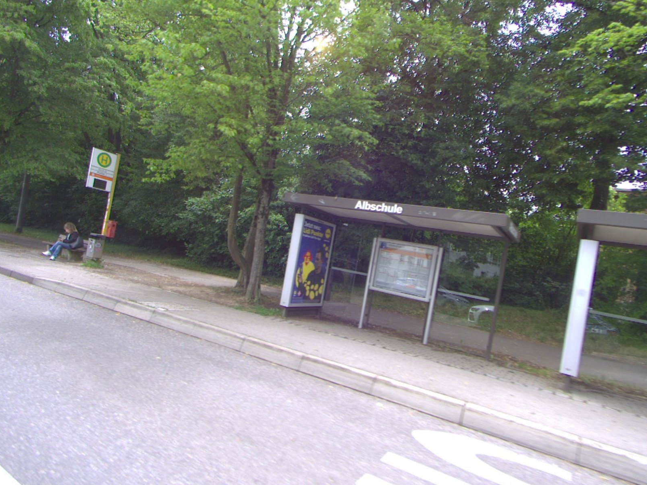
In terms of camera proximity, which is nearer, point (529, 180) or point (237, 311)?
point (237, 311)

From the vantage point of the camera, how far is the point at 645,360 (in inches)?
360

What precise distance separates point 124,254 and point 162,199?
3299 millimetres

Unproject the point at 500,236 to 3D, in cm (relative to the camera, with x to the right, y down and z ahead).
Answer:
(334, -11, 737)

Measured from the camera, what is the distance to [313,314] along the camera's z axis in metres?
9.22

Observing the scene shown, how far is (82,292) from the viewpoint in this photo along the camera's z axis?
773 centimetres

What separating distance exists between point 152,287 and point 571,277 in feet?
49.5

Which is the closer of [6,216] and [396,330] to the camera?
[396,330]

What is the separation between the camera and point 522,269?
1714 cm

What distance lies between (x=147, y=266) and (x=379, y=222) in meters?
10.8

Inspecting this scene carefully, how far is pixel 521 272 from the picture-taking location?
17302 millimetres

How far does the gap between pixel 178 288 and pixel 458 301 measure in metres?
9.41

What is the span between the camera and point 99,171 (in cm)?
1262

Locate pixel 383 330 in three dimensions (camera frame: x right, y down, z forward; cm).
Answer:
(138, 192, 897)

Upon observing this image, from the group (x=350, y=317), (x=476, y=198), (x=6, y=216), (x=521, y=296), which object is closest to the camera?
(x=350, y=317)

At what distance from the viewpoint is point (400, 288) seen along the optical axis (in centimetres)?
827

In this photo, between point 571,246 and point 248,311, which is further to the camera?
point 571,246

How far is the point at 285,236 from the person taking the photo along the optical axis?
56.1ft

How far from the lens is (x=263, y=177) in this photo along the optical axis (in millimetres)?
11282

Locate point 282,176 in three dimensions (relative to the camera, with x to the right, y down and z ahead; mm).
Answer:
(-918, -1438, 9198)

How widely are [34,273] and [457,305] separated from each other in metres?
12.0

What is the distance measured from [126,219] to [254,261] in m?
16.8

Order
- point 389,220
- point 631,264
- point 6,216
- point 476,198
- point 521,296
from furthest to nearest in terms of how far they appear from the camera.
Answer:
point 6,216 → point 521,296 → point 476,198 → point 631,264 → point 389,220
